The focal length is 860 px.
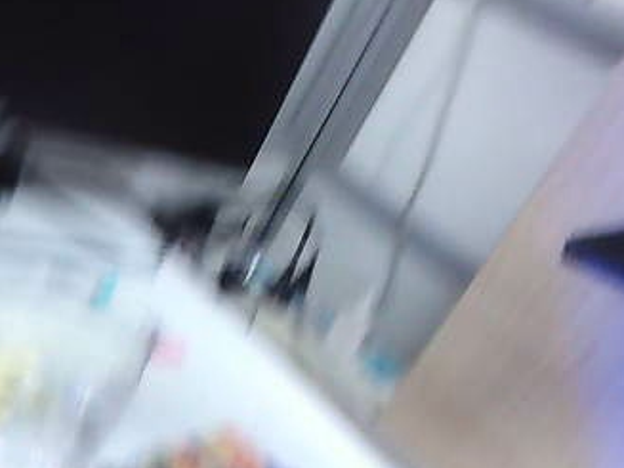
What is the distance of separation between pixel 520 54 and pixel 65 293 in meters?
0.527

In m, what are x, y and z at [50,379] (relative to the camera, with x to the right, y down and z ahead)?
(-0.156, 0.087, 0.508)

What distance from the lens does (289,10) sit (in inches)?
28.51

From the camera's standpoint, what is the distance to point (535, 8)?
0.889 meters

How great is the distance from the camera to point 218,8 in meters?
0.675

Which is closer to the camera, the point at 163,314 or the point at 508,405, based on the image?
the point at 163,314

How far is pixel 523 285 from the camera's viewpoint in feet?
2.421

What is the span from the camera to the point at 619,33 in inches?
33.02

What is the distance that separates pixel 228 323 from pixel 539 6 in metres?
0.452

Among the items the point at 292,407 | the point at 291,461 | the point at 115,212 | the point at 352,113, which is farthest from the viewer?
the point at 352,113

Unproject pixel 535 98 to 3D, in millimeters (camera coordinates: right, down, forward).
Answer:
(220, -133, 879)

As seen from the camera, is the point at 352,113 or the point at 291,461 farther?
the point at 352,113

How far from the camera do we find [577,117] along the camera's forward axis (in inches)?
33.49

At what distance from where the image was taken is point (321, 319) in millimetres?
856

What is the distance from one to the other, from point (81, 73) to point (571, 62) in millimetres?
482

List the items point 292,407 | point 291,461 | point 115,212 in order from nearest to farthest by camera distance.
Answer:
point 291,461, point 292,407, point 115,212

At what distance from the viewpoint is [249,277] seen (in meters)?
0.871

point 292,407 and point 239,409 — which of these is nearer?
point 239,409

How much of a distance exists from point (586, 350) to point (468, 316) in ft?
0.339

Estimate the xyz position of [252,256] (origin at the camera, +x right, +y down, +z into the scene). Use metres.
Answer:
(-0.063, 0.024, 0.912)

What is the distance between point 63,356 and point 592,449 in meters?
0.417

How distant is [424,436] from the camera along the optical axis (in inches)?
30.46

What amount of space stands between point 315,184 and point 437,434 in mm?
359
